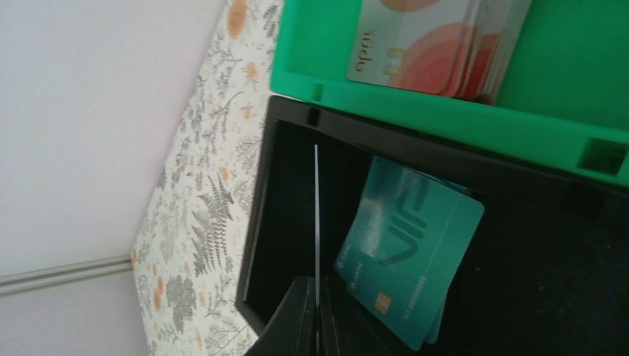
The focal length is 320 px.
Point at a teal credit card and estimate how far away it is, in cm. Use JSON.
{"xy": [417, 218], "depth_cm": 16.1}
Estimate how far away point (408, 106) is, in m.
0.10
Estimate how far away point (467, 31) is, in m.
0.12
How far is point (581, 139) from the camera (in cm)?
6.6
